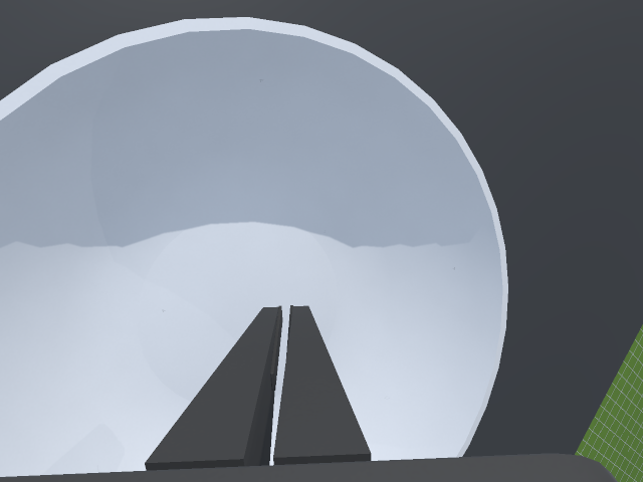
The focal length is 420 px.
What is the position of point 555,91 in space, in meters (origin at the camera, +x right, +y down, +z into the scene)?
(0.127, -0.081, 0.231)

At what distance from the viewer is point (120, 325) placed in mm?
149

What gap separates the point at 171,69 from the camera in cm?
11.6

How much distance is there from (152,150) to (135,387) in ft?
0.278

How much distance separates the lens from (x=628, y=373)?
1479mm

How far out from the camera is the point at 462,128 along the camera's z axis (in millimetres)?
207

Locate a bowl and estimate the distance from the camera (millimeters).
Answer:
[229,223], 161 millimeters

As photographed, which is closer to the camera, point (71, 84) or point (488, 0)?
point (71, 84)

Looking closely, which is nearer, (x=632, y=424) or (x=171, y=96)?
(x=171, y=96)

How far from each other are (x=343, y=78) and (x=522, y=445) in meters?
0.244

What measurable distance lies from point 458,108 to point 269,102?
0.349 feet

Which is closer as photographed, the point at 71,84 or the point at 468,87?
the point at 71,84

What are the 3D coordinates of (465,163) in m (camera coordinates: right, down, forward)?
(0.052, -0.028, 0.153)

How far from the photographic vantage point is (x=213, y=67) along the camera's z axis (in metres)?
0.122

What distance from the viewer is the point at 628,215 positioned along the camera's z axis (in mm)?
273

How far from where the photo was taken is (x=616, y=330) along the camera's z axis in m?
0.284

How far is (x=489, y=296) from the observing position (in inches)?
6.72

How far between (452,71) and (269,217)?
113mm
